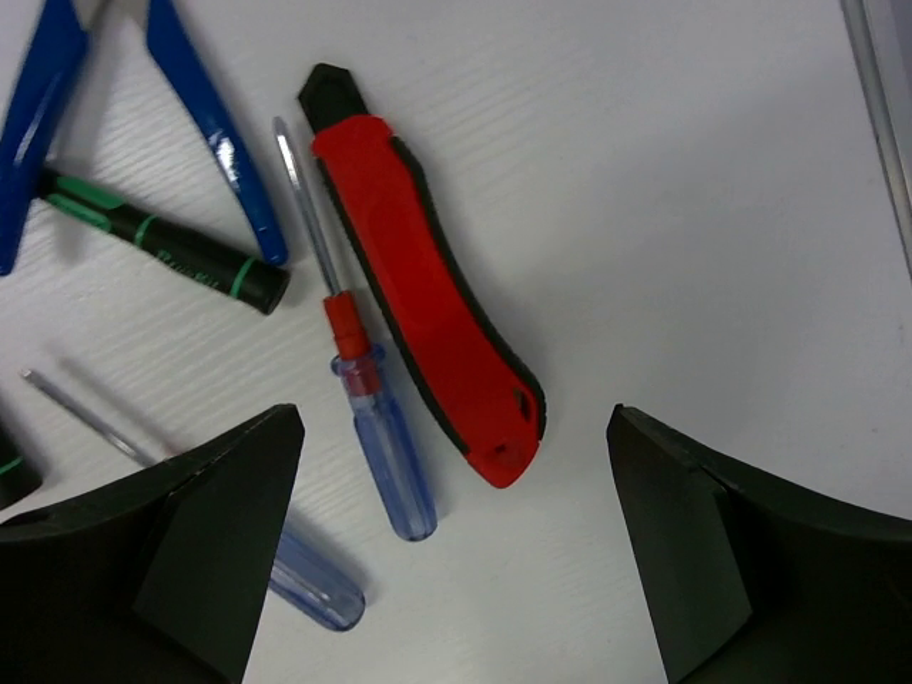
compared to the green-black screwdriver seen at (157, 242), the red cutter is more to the right in this shot.
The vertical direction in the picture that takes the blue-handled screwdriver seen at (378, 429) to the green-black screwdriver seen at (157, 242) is up.
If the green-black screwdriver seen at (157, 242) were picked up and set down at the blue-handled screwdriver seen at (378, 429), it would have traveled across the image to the right.
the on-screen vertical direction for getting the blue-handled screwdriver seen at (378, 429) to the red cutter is up
